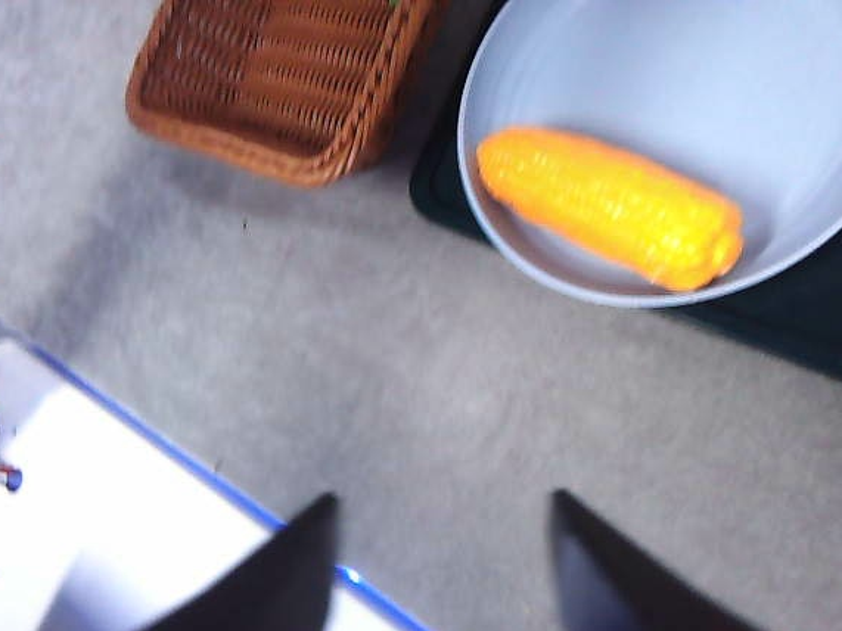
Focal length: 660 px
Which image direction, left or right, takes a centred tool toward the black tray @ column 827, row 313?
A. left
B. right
B
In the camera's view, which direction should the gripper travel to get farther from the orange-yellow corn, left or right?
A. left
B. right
A
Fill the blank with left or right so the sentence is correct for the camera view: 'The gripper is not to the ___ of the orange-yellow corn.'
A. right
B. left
A
